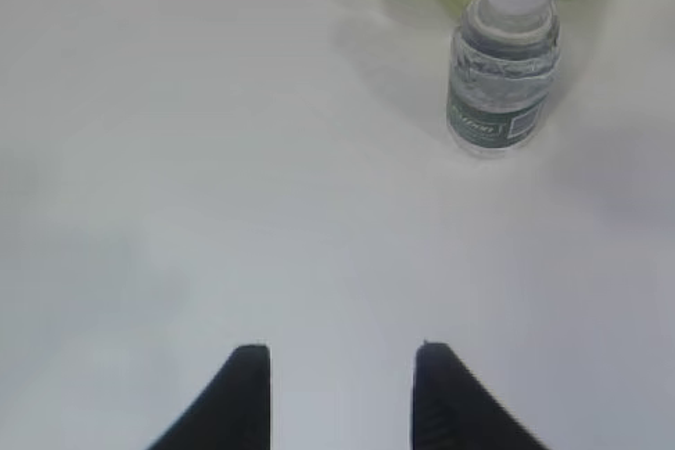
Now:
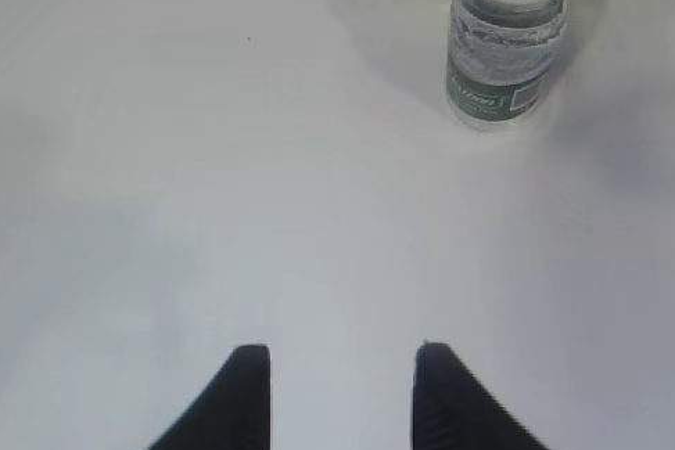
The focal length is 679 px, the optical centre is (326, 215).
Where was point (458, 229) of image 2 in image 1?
[459, 251]
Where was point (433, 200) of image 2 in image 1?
[435, 223]
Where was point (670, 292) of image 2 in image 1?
[664, 313]
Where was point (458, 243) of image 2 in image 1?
[459, 265]
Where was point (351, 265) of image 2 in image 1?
[356, 286]
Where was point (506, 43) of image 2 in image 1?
[504, 73]
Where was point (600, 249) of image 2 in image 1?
[597, 272]
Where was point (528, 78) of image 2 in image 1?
[526, 106]
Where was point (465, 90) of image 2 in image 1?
[465, 118]
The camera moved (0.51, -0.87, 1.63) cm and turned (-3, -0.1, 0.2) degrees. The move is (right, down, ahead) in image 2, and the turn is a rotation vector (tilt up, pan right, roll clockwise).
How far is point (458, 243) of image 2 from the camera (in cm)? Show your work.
Same point in image 1: (459, 265)
Lens distortion: small
With the camera's turn undone = (459, 265) rotated by (3, 0.1, -0.2) degrees = (460, 229)
Disparity in y = 229 - 243 = -14 px
Pixels from centre = 229 - 215 = 14 px
Depth = (focal length * move down - pixels from centre * move ahead) / disparity = (679 * (-0.87) - 14 * 1.63) / (-14) = (-590.73 - 22.82) / (-14) = -613.55 / (-14) = 43.8 cm
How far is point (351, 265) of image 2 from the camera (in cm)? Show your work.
Same point in image 1: (356, 286)
Lens distortion: small
With the camera's turn undone = (356, 286) rotated by (3, 0.1, -0.2) degrees = (357, 250)
Disparity in y = 250 - 265 = -15 px
Pixels from centre = 250 - 215 = 35 px
Depth = (focal length * move down - pixels from centre * move ahead) / disparity = (679 * (-0.87) - 35 * 1.63) / (-15) = (-590.73 - 57.05) / (-15) = -647.78 / (-15) = 43.2 cm
